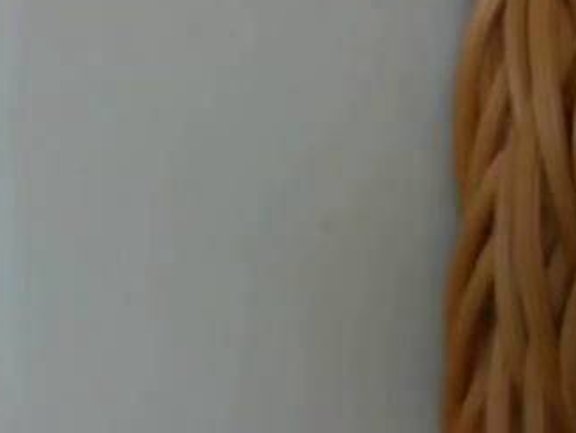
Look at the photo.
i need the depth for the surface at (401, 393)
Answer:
Around 14.3cm.
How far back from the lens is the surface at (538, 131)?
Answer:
Around 12.3cm.
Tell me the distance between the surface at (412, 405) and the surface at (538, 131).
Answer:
Around 4.2cm.
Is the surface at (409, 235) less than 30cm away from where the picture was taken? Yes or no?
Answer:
Yes.
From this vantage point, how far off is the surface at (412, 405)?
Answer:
Around 14.4cm.
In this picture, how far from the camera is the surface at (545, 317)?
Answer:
Around 12.1cm.
